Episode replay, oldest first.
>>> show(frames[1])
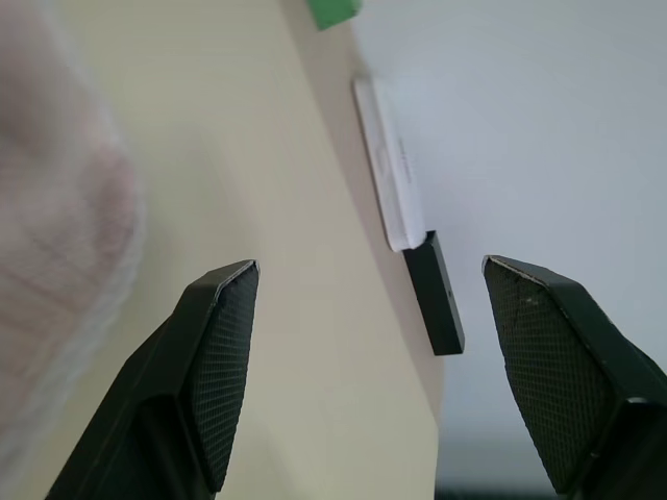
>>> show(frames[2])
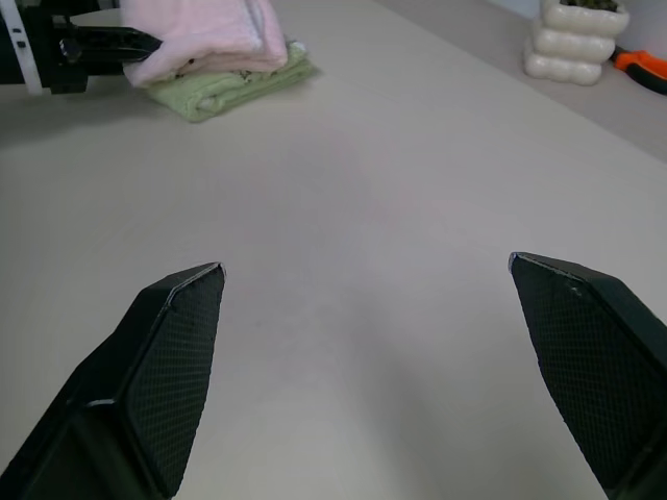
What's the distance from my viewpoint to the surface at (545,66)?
About 48.1 centimeters.
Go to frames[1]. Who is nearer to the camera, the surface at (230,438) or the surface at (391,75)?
The closer one is the surface at (230,438).
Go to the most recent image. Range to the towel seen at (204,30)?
Depth: 37.7 centimeters.
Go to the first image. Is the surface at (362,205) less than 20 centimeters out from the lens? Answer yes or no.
No
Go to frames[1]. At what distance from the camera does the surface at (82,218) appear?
The camera is 11.5 centimeters from the surface at (82,218).
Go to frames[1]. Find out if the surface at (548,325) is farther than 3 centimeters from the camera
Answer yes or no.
Yes
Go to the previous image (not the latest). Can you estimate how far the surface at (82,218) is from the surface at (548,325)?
Around 11.8 centimeters, point to point.
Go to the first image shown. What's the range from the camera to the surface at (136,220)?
It's about 13.1 centimeters away.
